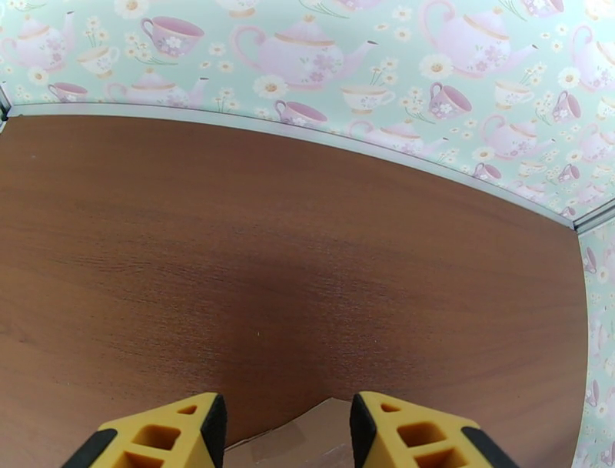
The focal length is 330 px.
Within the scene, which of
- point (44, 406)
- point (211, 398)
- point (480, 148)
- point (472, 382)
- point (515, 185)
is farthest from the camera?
point (515, 185)

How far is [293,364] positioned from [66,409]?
233 mm

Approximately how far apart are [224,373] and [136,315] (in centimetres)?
9.5

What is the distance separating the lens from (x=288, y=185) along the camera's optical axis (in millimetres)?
345

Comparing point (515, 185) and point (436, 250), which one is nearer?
point (436, 250)

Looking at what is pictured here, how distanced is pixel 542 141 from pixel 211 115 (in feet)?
1.545

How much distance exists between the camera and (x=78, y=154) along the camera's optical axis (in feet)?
0.974

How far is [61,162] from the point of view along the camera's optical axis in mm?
289

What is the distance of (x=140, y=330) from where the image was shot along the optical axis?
0.263 m

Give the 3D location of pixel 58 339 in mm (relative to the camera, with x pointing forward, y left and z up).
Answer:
(236, 223, -93)

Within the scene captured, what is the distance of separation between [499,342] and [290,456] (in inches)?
12.11

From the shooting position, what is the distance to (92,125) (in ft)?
1.019

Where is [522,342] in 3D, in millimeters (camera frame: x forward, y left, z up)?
(366, -343, -147)

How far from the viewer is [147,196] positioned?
30.3 centimetres

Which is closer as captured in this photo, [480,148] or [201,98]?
[201,98]

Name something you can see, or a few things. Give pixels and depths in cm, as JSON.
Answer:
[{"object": "box", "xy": [307, 442], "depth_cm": 26.5}]

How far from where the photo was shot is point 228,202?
323 mm

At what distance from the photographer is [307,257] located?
0.324m
